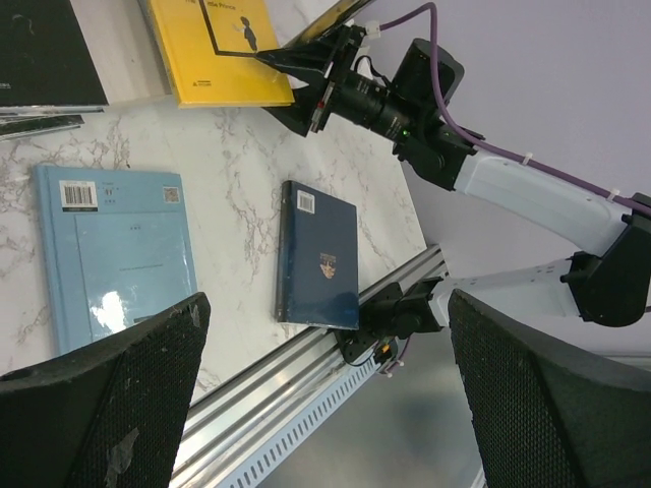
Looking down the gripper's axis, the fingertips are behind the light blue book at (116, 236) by 7.9 inches.
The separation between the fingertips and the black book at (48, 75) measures 11.4 inches.
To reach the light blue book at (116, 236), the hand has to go left.
